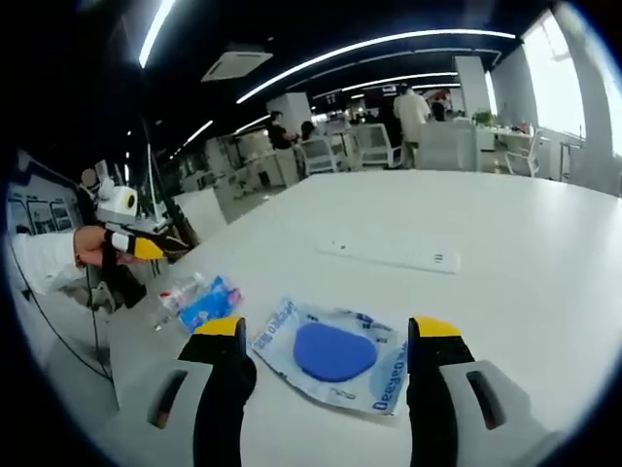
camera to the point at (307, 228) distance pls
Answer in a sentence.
Relative to the camera, the point at (307, 228) sits at a depth of 21.8 inches.
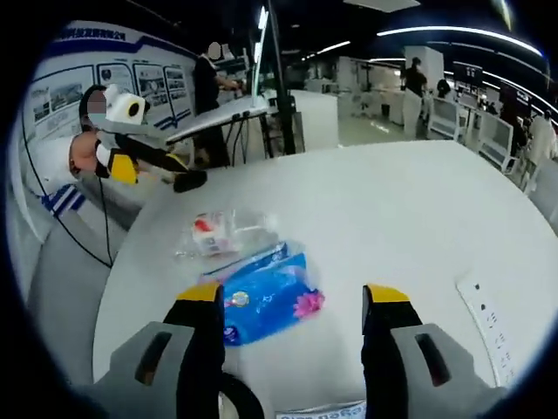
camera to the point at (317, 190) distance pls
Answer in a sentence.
Relative to the camera, the point at (317, 190) sits at a depth of 13.6 inches.
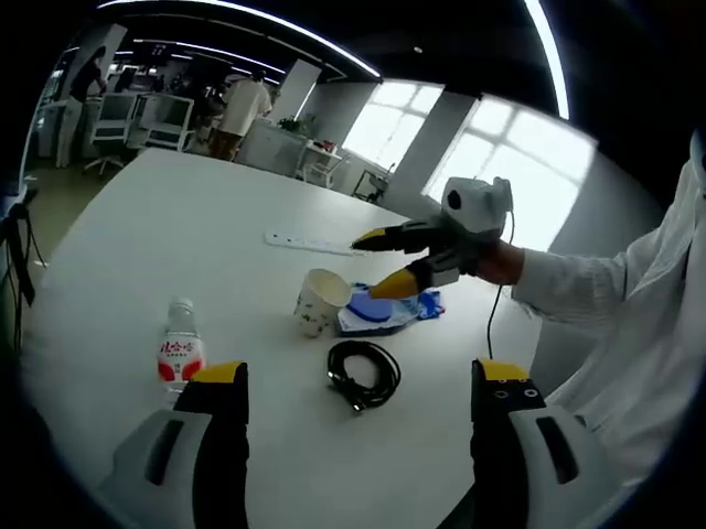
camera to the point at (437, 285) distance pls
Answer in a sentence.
Relative to the camera, the point at (437, 285) sits at a depth of 9.6 inches.
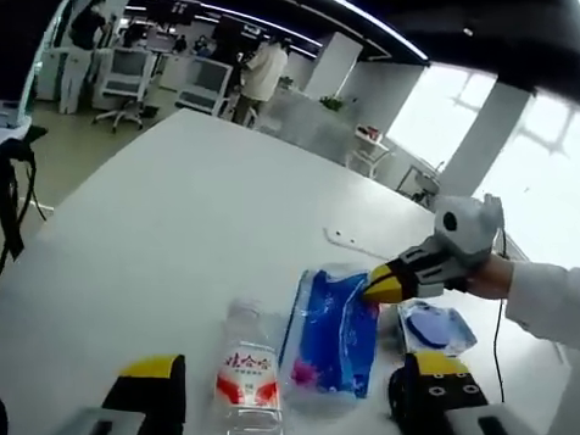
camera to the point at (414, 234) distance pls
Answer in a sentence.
Relative to the camera, the point at (414, 234) sits at a depth of 30.2 inches.
